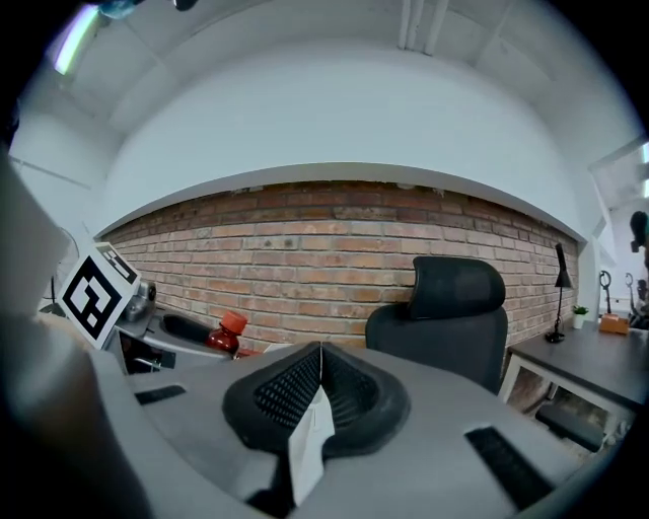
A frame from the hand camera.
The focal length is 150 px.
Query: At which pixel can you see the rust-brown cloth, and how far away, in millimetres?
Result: not visible
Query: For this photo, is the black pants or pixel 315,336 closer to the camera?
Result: not found
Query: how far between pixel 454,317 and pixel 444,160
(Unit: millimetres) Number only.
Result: 493
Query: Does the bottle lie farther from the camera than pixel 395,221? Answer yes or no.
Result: no
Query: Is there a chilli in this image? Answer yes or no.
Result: no
